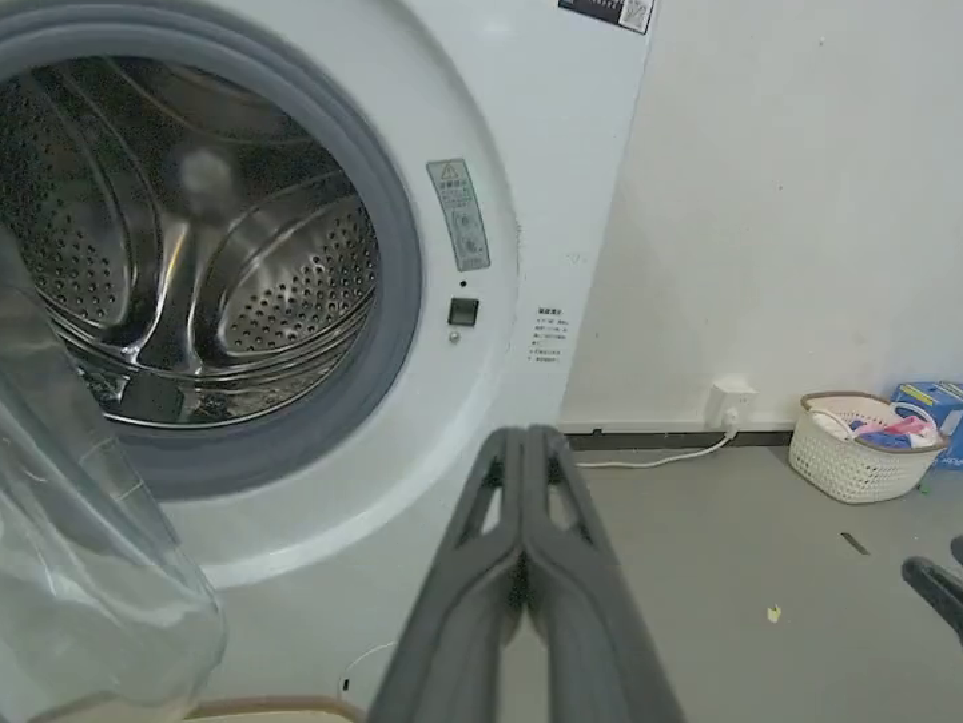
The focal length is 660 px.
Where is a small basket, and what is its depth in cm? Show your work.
Location: (854, 445)
Edge pixels: (797, 417), (921, 481)
Size in pixels = sqrt((921 - 797)**2 + (481 - 417)**2) = 140 px
True size ~ 28.1 cm
Depth = focal length * true size / size in pixels = 660 * 28.1 / 140 = 132.5 cm
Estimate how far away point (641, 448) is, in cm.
135.1
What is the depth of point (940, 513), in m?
1.338
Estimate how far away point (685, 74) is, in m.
0.997
